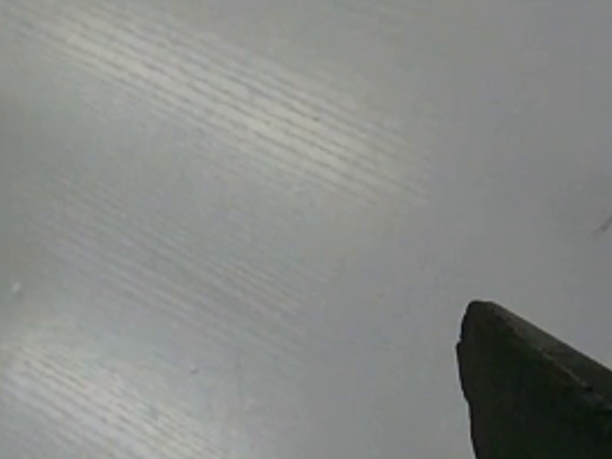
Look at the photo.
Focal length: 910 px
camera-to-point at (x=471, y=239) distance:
33.5 centimetres
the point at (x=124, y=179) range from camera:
37.2 centimetres
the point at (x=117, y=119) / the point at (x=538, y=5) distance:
17.1 centimetres
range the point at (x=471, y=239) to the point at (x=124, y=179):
14.2 centimetres
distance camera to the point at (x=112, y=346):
36.8 centimetres
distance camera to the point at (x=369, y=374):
34.0 centimetres
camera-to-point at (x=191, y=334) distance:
35.9 centimetres
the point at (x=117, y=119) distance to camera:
37.6 centimetres
